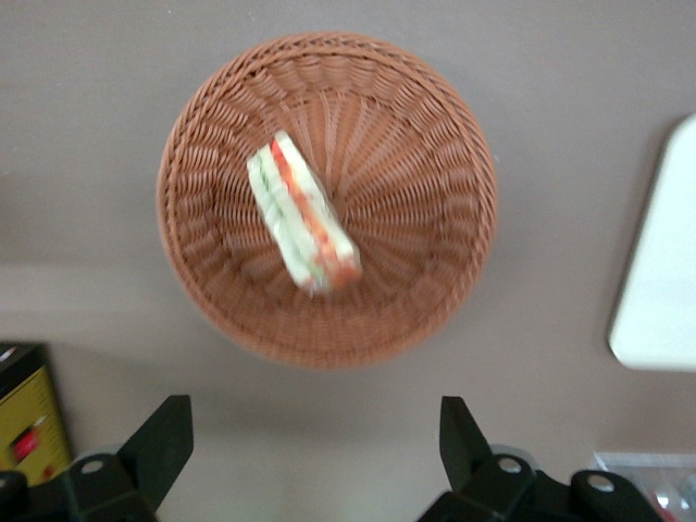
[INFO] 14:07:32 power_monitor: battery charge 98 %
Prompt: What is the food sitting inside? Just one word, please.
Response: Basket

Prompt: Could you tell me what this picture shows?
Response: Seen from above, a sandwich lies in a round woven basket on a grey surface, with a white object to the right, part of a yellow and black item at the lower left, and two black gripper fingers at the bottom.

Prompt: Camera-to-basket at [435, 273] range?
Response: 416 mm

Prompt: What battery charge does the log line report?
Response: 98 %

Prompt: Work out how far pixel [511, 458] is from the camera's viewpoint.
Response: 105 mm

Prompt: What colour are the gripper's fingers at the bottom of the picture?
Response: The gripper's fingers are black.

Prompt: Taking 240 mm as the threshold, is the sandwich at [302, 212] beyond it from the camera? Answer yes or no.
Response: Yes

